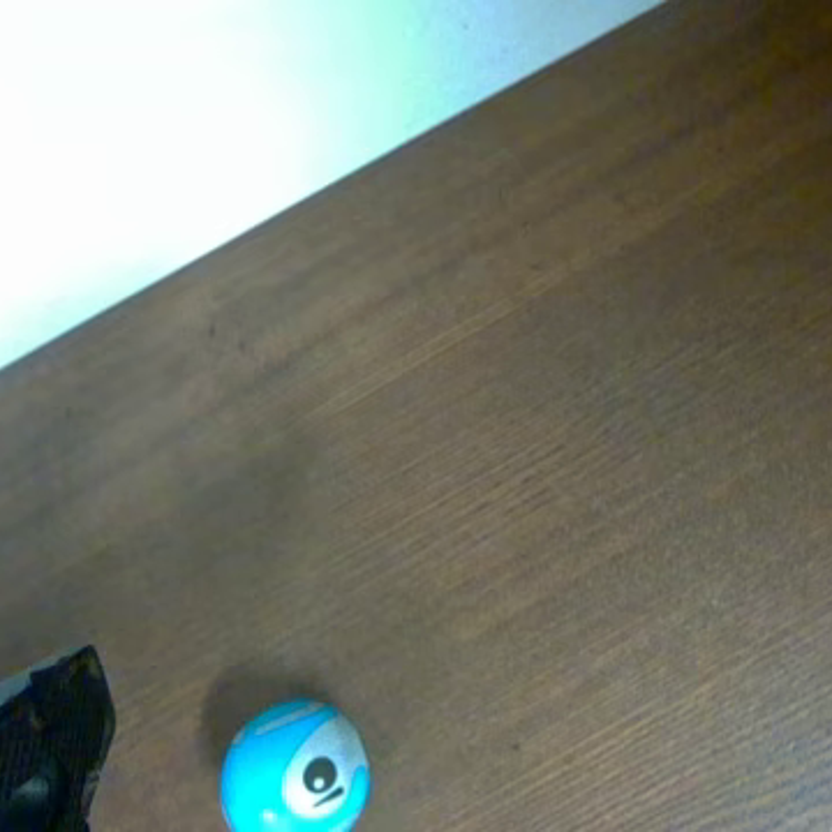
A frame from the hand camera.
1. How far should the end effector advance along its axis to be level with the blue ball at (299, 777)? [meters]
It's 0.126 meters.
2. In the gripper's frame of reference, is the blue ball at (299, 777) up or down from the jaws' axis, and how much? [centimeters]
Go 17.0 centimeters down.
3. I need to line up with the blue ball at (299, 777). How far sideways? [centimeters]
My estimate is 6.5 centimeters to the left.
